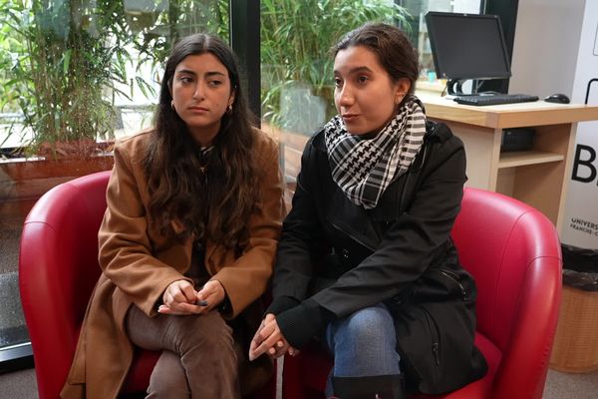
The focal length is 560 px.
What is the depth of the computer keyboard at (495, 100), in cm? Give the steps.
Edge pixels: (454, 101), (536, 96)
True span ≈ 33.4 cm
Span in the image = √((536 - 454)² + (101 - 96)²) = 82 px
Depth = focal length · true span / span in the image = 560 · 33.4 / 82 = 228.1 cm
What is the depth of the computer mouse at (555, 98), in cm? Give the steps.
Edge pixels: (544, 98), (570, 100)
True span ≈ 11.3 cm
Span in the image = √((570 - 544)² + (100 - 98)²) = 26 px
Depth = focal length · true span / span in the image = 560 · 11.3 / 26 = 243.4 cm
